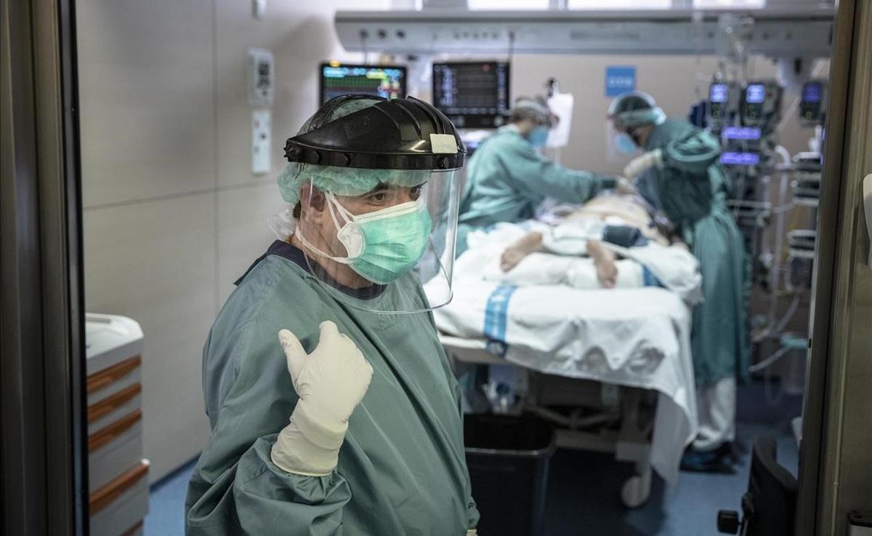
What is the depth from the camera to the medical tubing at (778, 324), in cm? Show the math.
Edge pixels: (754, 342), (800, 297)
True size across the line of sight ≈ 39.0 cm
Size in the image = √((800 - 754)² + (342 - 297)²) = 64 px
Focal length ≈ 920 px
Depth = focal length × true size / size in the image = 920 × 39.0 / 64 = 560.6 cm
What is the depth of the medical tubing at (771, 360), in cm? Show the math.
Edge pixels: (750, 372), (789, 348)
True size across the line of sight ≈ 27.9 cm
Size in the image = √((789 - 750)² + (372 - 348)²) = 46 px
Depth = focal length × true size / size in the image = 920 × 27.9 / 46 = 558.0 cm
